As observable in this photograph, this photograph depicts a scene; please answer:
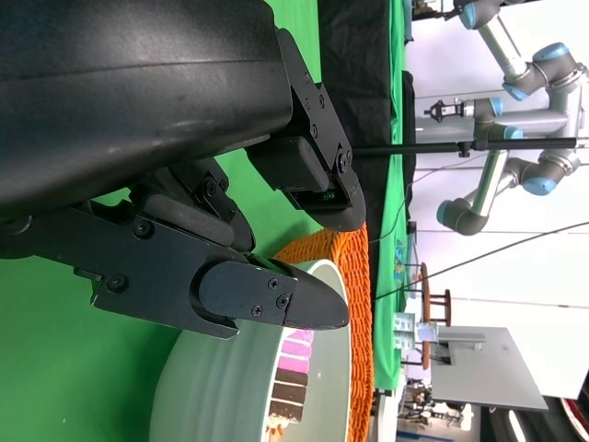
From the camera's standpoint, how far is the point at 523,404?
1.198 meters

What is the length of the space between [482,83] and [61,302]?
214.1 centimetres

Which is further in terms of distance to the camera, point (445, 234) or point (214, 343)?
point (445, 234)

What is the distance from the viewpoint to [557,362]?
6.991 feet

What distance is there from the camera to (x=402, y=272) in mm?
1159

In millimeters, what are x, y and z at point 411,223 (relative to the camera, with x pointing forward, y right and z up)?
(1936, 598, -9)

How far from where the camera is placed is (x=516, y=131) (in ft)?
4.372

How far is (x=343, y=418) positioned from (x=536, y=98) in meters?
1.812

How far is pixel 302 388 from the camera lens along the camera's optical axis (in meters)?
0.268

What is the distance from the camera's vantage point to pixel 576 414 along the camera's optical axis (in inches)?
199.19

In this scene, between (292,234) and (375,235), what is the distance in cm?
53.7

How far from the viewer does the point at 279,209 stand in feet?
1.336

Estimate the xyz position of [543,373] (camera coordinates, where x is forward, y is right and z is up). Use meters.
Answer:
(2.195, 1.498, -0.934)

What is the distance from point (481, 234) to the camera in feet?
6.922

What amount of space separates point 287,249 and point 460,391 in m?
1.209

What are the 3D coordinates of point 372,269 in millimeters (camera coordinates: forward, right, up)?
(961, 191, -127)

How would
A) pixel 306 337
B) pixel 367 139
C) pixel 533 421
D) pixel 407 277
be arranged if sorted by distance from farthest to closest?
pixel 533 421 > pixel 407 277 > pixel 367 139 > pixel 306 337

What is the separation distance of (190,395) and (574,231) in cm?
236.8

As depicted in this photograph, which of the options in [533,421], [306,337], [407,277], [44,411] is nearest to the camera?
[44,411]

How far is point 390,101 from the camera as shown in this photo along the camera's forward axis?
34.58 inches

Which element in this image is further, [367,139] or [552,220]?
[552,220]

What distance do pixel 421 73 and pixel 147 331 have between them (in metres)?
2.068
